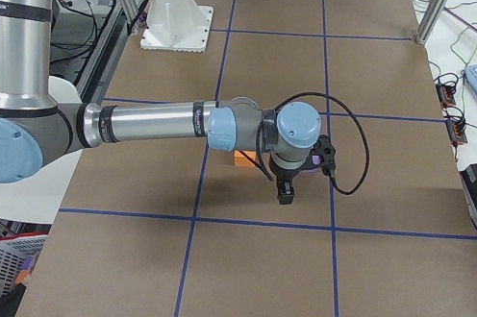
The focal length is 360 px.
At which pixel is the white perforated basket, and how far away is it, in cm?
(7, 255), 164.2 cm
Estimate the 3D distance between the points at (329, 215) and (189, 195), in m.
0.41
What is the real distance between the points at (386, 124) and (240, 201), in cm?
55.7
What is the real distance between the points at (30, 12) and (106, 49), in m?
2.15
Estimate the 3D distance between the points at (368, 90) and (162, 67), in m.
0.78
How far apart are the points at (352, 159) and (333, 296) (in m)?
0.41
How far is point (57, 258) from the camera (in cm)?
95.5
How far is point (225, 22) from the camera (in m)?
1.51
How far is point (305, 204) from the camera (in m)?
1.05
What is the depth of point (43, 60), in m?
0.59
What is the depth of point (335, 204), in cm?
104.1
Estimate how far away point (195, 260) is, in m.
0.95
